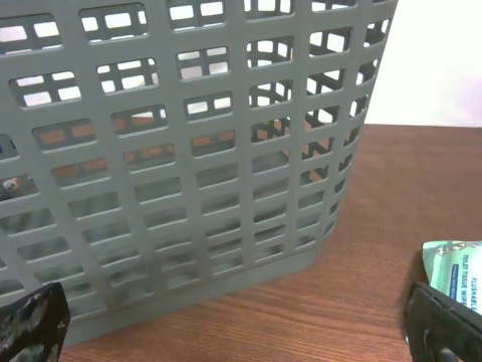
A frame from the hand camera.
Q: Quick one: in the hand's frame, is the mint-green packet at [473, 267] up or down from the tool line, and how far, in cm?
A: Down by 9.8 cm
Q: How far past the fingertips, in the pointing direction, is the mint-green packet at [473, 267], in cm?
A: 13.3 cm
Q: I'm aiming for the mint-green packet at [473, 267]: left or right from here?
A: Right
